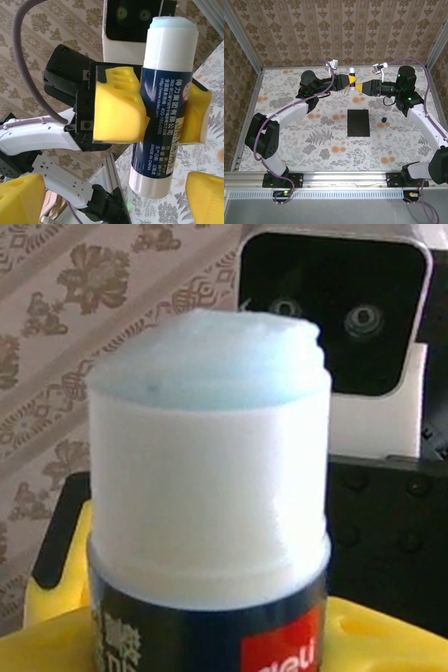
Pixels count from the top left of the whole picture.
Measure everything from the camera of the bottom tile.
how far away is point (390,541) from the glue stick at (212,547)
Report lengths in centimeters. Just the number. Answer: 12.4
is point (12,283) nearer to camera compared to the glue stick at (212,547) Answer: no
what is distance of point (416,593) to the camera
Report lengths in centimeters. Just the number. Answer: 18.2
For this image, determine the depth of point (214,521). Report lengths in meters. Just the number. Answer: 0.062
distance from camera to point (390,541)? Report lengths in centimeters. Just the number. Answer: 17.7
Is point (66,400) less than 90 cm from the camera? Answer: yes
